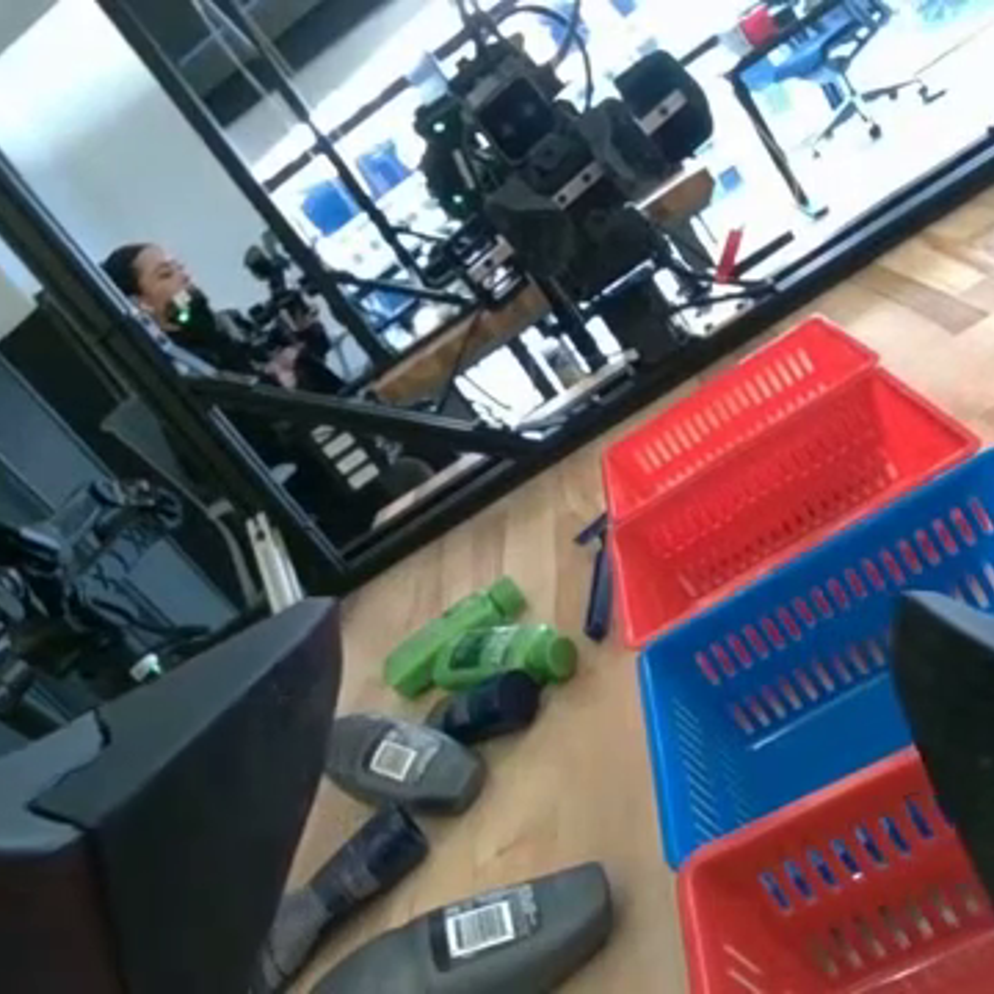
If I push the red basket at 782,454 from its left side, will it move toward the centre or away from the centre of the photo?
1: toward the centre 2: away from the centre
2
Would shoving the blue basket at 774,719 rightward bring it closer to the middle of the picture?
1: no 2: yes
1
